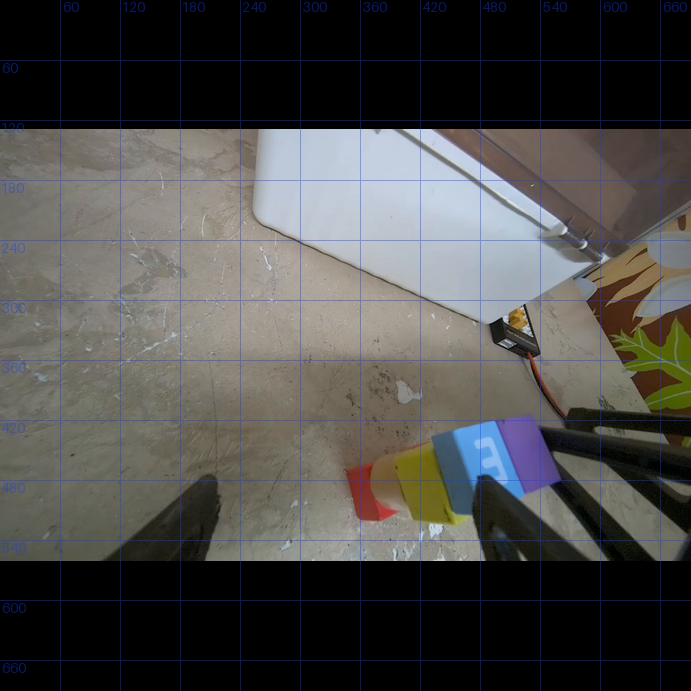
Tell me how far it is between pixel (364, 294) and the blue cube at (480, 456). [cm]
19.5 cm
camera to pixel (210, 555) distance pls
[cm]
13.9 cm
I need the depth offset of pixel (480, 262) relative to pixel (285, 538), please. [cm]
9.7 cm
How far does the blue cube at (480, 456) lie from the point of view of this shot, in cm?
10.8 cm
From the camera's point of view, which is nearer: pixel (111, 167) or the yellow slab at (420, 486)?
The yellow slab at (420, 486)
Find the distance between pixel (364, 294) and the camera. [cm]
27.5 cm
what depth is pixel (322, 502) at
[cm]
17.3 cm
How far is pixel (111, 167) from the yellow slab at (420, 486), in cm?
31.3 cm
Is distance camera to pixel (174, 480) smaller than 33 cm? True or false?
True
